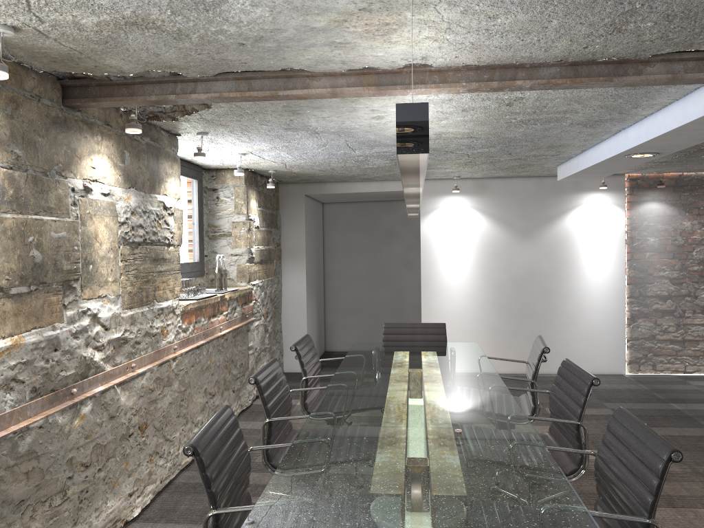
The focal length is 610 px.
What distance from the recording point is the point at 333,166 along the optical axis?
553 centimetres

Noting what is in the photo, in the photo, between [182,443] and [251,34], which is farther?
[182,443]

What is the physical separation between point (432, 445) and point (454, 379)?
1.08 meters

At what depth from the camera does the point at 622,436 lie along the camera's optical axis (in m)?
2.04

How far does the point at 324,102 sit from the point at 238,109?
0.47m

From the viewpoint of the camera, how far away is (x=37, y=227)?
2420mm

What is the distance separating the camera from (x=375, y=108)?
10.6ft

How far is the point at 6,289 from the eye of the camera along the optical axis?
88.2 inches

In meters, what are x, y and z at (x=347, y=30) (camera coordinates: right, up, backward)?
(-0.01, 0.78, -2.05)

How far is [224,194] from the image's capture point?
555cm

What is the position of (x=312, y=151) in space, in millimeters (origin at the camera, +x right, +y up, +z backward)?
(-301, 855, -4639)

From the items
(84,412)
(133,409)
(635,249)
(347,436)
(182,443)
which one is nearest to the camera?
(347,436)

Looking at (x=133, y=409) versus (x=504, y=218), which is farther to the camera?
(x=504, y=218)

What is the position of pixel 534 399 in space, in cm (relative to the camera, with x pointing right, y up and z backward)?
(104, -77, -348)

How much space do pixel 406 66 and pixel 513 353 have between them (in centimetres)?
481

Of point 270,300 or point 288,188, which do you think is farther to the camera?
point 288,188

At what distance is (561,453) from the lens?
2.85m

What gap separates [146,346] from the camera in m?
3.39

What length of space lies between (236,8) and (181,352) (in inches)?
95.5

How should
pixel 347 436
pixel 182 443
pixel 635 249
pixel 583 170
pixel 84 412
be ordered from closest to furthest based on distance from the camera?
pixel 347 436 < pixel 84 412 < pixel 182 443 < pixel 583 170 < pixel 635 249

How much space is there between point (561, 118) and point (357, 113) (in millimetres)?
1209

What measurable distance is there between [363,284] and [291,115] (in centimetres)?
500

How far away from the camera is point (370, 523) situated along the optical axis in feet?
5.17
